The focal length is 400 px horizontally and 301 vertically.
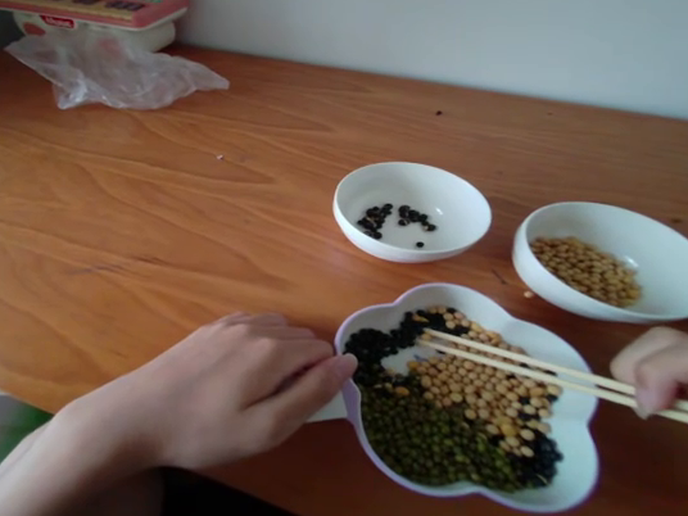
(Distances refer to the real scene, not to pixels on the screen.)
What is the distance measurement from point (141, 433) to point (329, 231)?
230 millimetres

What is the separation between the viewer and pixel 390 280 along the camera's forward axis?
339 millimetres

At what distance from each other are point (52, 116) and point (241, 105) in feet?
0.765

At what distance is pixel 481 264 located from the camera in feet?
1.188

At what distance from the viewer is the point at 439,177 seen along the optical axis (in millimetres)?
338

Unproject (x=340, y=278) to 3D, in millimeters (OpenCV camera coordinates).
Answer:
(-5, 19, 334)

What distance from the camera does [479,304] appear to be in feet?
0.996

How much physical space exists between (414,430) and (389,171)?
23.6 cm

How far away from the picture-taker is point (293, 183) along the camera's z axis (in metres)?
0.386

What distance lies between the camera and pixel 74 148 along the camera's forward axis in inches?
14.60

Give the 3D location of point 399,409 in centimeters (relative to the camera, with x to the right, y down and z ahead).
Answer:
(2.8, 11.2, 26.6)

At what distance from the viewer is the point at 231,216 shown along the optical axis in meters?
0.351

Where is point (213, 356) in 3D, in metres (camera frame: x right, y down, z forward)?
(-0.069, 0.067, 0.216)

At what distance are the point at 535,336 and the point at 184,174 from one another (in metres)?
0.335

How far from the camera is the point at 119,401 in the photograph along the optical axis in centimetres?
19.6

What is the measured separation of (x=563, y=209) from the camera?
33.2 centimetres

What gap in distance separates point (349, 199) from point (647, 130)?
40.7 centimetres
